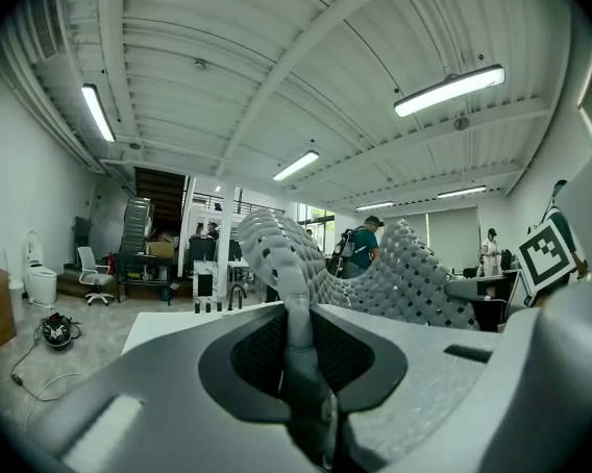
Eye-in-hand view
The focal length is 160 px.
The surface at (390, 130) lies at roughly 174.2 centimetres from the camera.
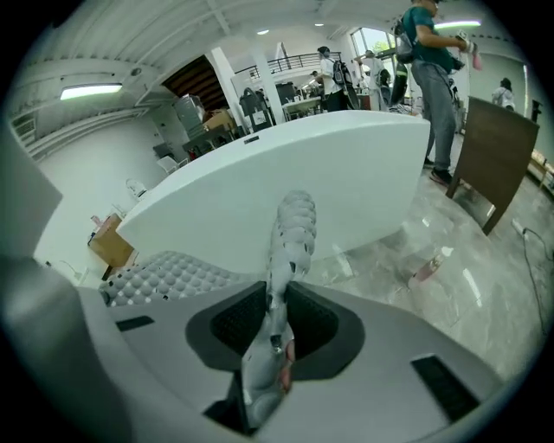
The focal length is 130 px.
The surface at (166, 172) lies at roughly 212.7 centimetres from the camera.
